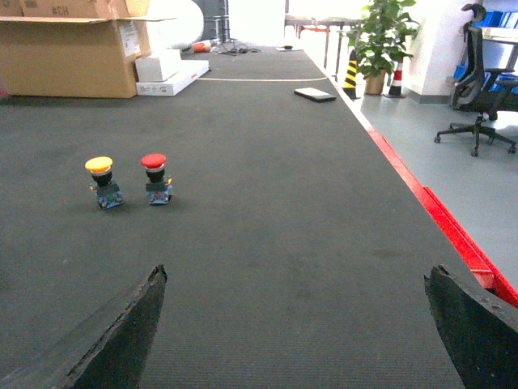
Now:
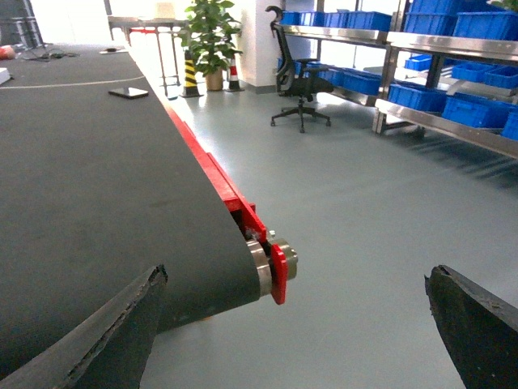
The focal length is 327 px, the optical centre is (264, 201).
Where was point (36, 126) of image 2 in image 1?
[233, 121]
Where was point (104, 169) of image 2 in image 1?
[306, 186]
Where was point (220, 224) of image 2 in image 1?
hidden
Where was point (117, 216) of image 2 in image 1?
[334, 259]
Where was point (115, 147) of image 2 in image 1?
[313, 159]
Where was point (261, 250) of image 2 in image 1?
out of view
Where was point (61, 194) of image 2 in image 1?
[267, 209]
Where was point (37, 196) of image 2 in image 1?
[244, 207]
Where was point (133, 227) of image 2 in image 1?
[357, 281]
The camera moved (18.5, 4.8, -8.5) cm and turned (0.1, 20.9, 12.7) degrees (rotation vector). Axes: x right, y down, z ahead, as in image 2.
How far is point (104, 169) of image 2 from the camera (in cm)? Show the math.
Match in image 1: (306, 186)
Lens distortion: small
With the camera's turn undone = (306, 186) rotated by (-0.1, -20.9, -12.7) degrees = (182, 191)
Parallax in x = 182 - 104 = 78 px
Pixels from centre = 182 - 264 = -82 px
Depth = (focal length × move right - pixels from centre × move ahead) / parallax = (327 × 18.5 - (-82) × (-8.5)) / 78 = (6049.5 - 697) / 78 = 5352.5 / 78 = 68.6 cm
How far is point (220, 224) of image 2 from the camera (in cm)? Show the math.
Match in image 1: hidden, so can't triangulate
Depth ≈ 50.6 cm
